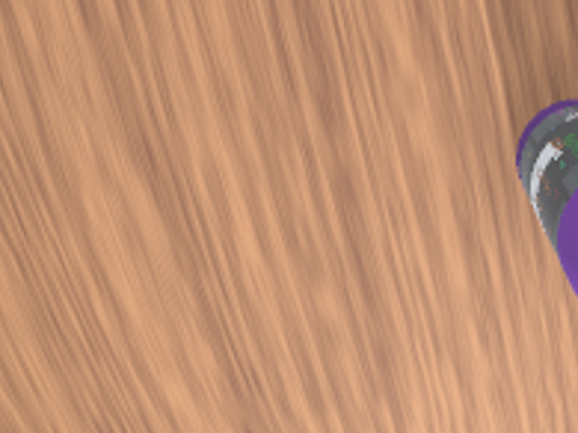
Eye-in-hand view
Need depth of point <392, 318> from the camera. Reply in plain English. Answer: The depth is 41.6 cm.
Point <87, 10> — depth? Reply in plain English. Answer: About 37.6 cm from the camera.
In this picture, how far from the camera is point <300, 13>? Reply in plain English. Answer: Roughly 36.2 cm.
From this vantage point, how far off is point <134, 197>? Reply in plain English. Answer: It's 41.0 cm away.
